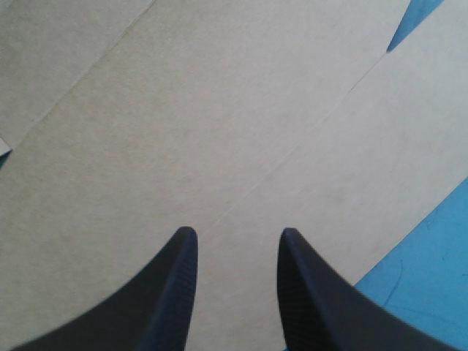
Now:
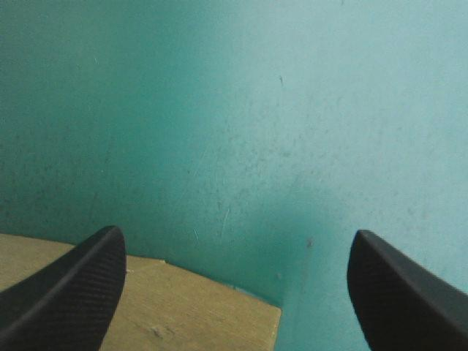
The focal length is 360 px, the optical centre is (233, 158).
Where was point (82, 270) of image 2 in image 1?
on the gripper
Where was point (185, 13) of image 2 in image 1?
out of view
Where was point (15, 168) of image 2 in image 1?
out of view
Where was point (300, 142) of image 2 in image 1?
out of view
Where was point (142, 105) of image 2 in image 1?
out of view
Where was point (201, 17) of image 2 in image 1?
out of view
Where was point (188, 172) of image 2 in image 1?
out of view
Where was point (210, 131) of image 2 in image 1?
out of view
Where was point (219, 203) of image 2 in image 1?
out of view
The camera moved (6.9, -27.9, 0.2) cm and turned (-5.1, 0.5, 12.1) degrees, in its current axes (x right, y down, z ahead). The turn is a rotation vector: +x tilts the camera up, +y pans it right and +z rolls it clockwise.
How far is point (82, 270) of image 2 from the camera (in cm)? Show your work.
Match in image 1: it moves with the camera, so can't triangulate
Estimated depth ≈ 9.2 cm
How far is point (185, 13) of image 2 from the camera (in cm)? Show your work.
Match in image 1: out of view, so can't triangulate
Estimated depth ≈ 34.4 cm
